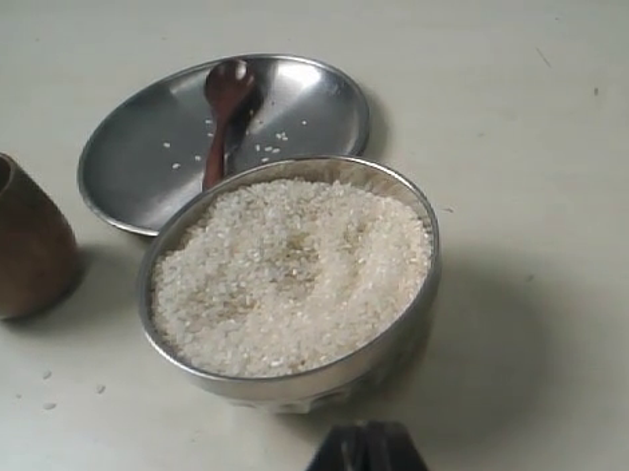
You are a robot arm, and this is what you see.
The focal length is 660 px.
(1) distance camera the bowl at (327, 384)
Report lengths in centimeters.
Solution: Estimated at 25.7 centimeters.
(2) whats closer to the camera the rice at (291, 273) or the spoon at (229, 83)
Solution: The rice is nearer.
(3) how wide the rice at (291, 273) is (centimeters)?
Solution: That'd be about 12.4 centimeters.
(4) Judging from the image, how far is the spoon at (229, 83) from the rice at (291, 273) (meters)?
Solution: ~0.244 meters
